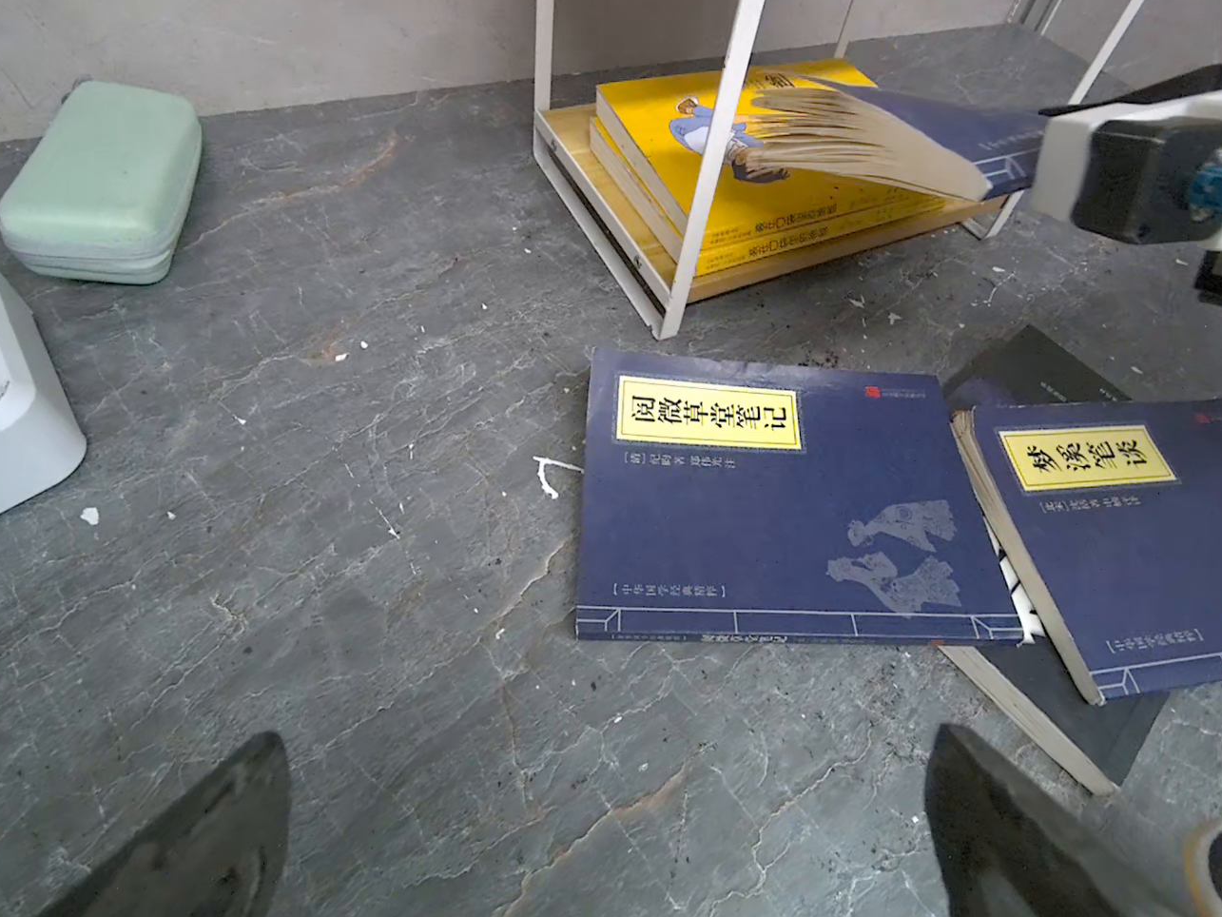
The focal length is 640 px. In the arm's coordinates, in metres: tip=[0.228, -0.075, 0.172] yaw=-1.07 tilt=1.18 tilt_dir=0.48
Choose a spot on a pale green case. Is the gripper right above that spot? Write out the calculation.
Pale green case: at (94, 203)
Where the gripper would land: (576, 910)
Offset right in the picture ≈ -0.272 m
Offset up in the picture ≈ 0.289 m
Picture right, in the arm's axes = (cos(yaw), sin(yaw)) = (cos(-1.07), sin(-1.07)) = (0.480, -0.877)
Picture up, in the arm's axes = (-sin(yaw), cos(yaw)) = (0.877, 0.480)
Move = offset right * picture right + offset up * picture up = -0.272 * (0.480, -0.877) + 0.289 * (0.877, 0.480) = (0.123, 0.377) m
New position = tip + move = (0.228, -0.075) + (0.123, 0.377) = (0.351, 0.302) m
Distance to move = sqrt(0.123^2 + 0.377^2) = 0.397 m
Lined up (within 0.02 m)? 0.397 >= 0.02, so no
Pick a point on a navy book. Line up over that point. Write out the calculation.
Navy book: at (779, 512)
Where the gripper would land: (576, 910)
Offset right in the picture ≈ 0.093 m
Offset up in the picture ≈ 0.142 m
Picture right, in the arm's axes = (cos(yaw), sin(yaw)) = (cos(-1.07), sin(-1.07)) = (0.480, -0.877)
Picture up, in the arm's axes = (-sin(yaw), cos(yaw)) = (0.877, 0.480)
Move = offset right * picture right + offset up * picture up = 0.093 * (0.480, -0.877) + 0.142 * (0.877, 0.480) = (0.169, -0.013) m
New position = tip + move = (0.228, -0.075) + (0.169, -0.013) = (0.397, -0.088) m
Distance to move = sqrt(0.169^2 + (-0.013)^2) = 0.169 m
Already lined up (within 0.02 m)? 0.169 >= 0.02, so no
